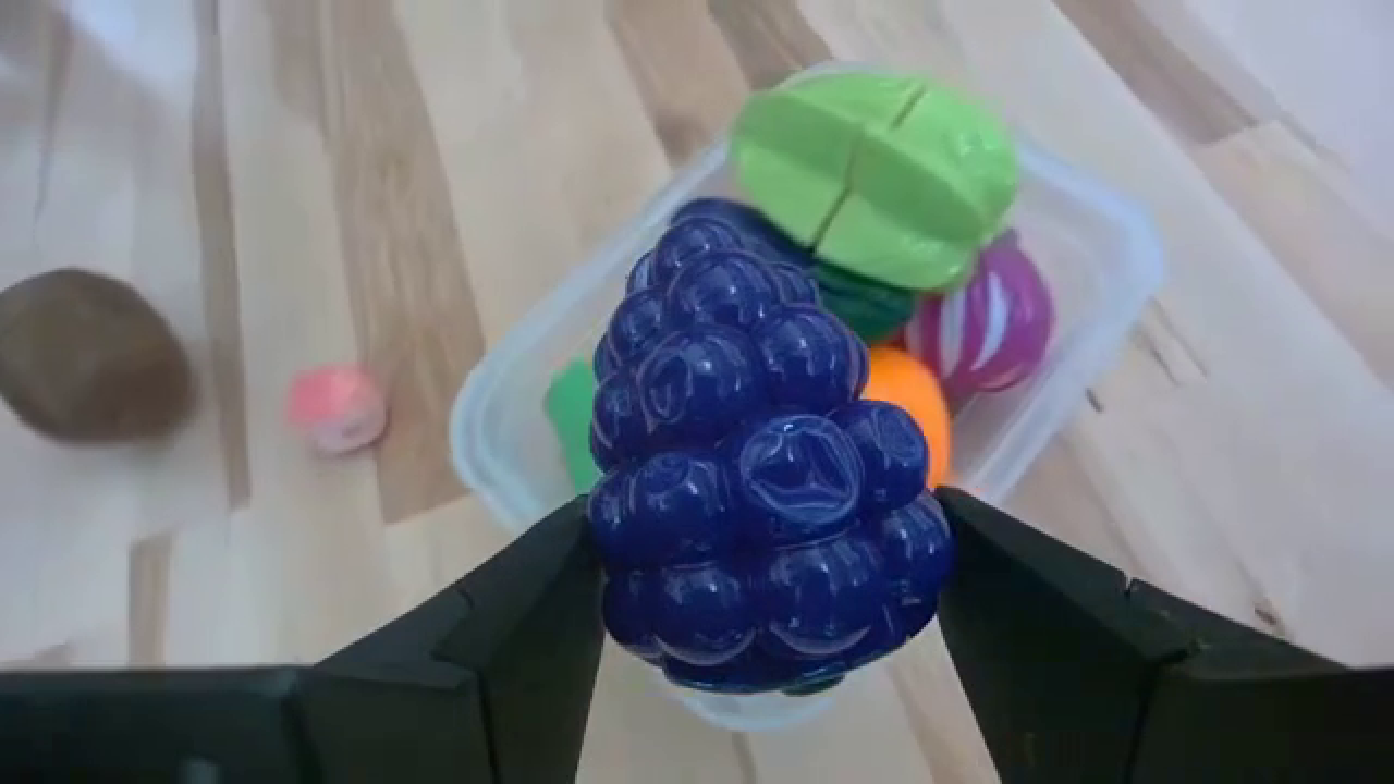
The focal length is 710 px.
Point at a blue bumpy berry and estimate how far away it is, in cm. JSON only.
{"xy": [772, 530], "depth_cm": 8.6}
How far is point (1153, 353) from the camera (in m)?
0.227
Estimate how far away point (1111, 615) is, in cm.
6.5
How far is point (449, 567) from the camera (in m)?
0.224
